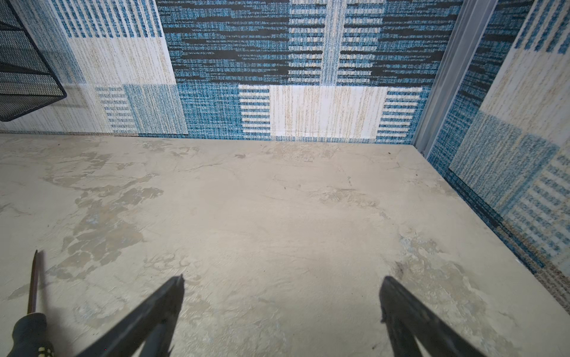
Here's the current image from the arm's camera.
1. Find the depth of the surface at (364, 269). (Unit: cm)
Looks like 22cm.
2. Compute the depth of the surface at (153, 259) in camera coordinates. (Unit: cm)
It's 23cm away.
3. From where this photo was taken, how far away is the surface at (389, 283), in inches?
The depth is 3in.
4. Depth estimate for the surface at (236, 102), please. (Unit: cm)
It's 47cm away.
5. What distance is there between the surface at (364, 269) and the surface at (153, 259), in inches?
Estimated: 9in.
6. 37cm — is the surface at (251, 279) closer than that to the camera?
Yes.
